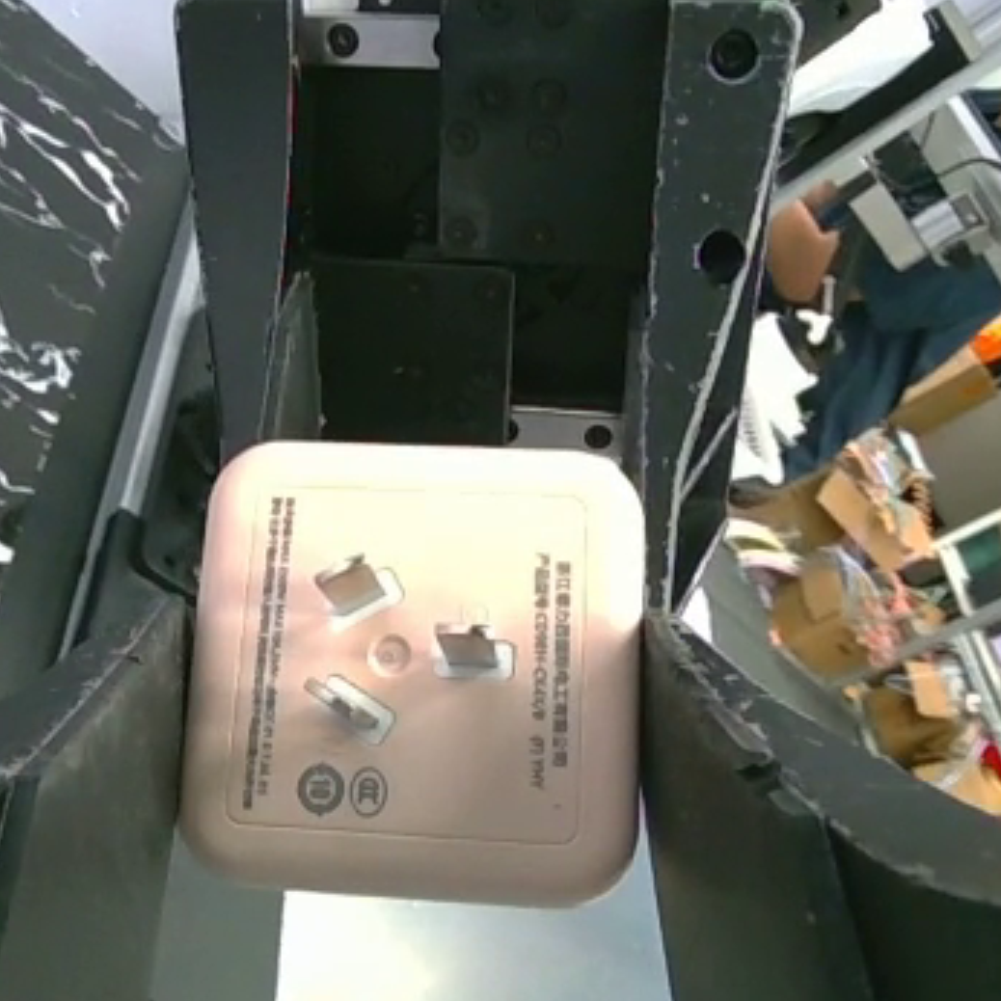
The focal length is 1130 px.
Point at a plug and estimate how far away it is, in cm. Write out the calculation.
Position in the image: (420, 611)
Edge pixels: (191, 665), (637, 681)
Span in pixels = √((637 - 191)² + (681 - 665)²) = 446 px
Physical span ≈ 5.5 cm
Distance from the camera = focal length · physical span / span in pixels = 1130 · 5.5 / 446 = 13.9 cm
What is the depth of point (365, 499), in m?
0.144
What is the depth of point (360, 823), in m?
0.133
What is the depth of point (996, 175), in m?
0.919
